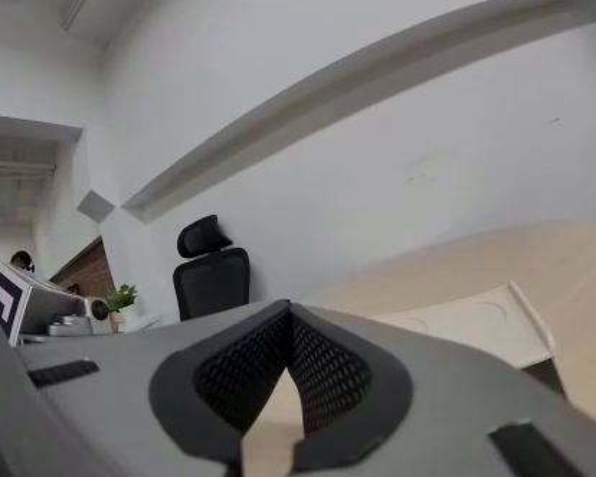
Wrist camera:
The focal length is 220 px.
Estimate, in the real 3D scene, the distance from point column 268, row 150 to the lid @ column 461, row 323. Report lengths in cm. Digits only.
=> 86.8
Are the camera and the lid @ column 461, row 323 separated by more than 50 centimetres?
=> No
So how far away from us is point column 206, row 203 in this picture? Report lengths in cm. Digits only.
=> 105.5
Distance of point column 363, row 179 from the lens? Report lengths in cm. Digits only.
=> 77.5
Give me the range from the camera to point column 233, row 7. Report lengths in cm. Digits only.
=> 62.2
